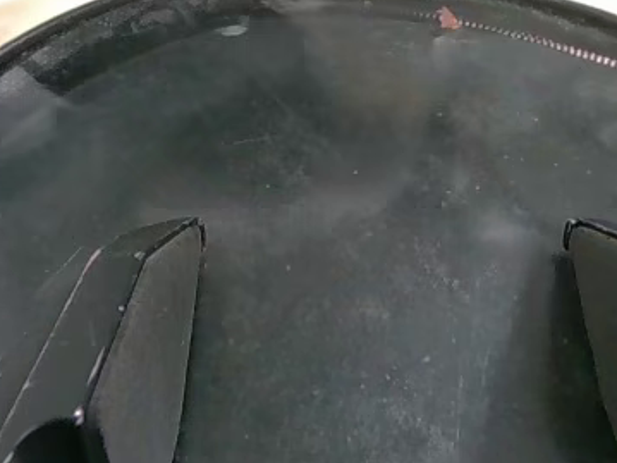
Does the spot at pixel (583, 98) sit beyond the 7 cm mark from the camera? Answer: Yes.
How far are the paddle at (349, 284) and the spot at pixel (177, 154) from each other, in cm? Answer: 4.1 cm.
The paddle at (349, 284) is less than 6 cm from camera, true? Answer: No.
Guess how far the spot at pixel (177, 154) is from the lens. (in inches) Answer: 4.9 in.
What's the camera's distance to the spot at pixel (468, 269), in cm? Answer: 10.7 cm.
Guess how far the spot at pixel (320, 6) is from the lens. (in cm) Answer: 13.5 cm.
